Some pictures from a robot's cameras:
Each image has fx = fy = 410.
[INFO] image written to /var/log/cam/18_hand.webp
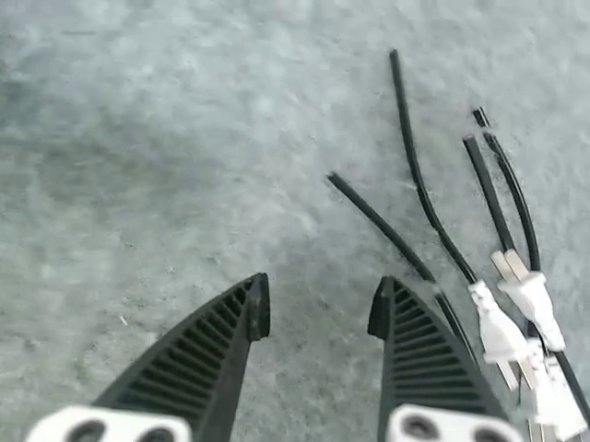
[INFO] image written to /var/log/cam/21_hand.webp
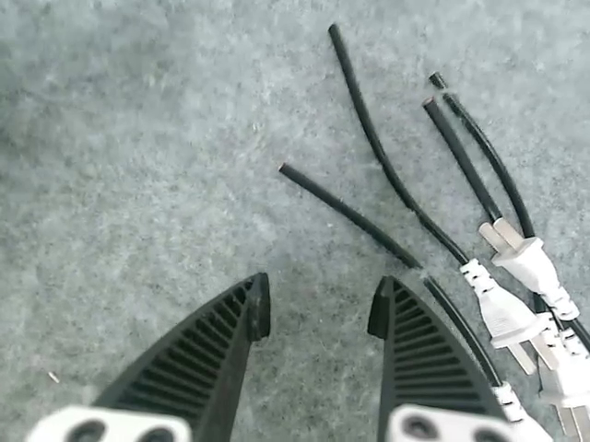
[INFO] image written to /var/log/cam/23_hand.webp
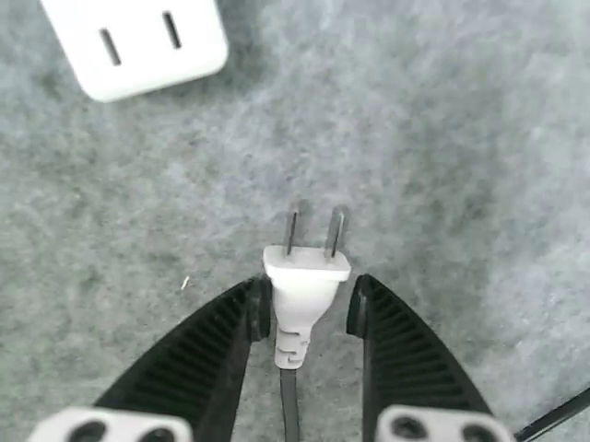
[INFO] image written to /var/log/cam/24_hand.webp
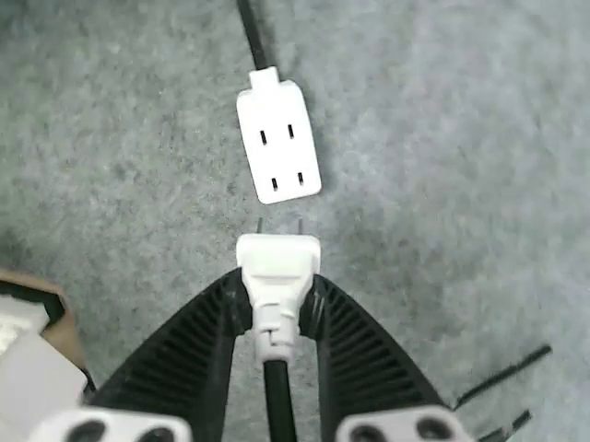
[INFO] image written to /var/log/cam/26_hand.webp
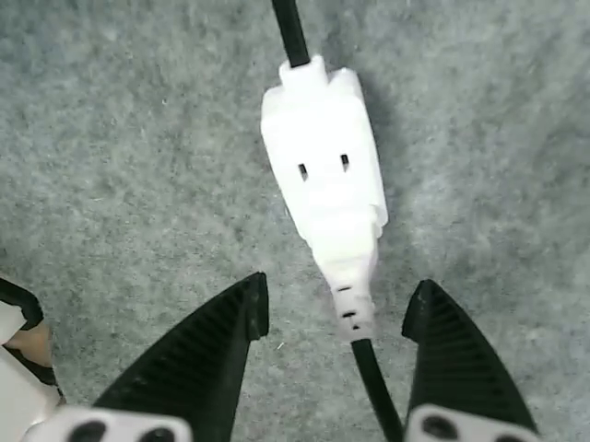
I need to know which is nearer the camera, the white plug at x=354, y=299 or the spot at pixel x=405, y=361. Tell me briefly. The white plug at x=354, y=299 is in front.
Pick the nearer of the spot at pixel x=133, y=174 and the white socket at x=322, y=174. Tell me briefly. The white socket at x=322, y=174 is in front.
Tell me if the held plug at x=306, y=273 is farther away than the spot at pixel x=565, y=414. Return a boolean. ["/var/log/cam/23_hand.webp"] False
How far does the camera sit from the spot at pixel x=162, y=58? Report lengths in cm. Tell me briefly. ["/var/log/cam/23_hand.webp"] Approximately 8.6 cm.
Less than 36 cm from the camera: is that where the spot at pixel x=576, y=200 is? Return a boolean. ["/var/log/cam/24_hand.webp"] True
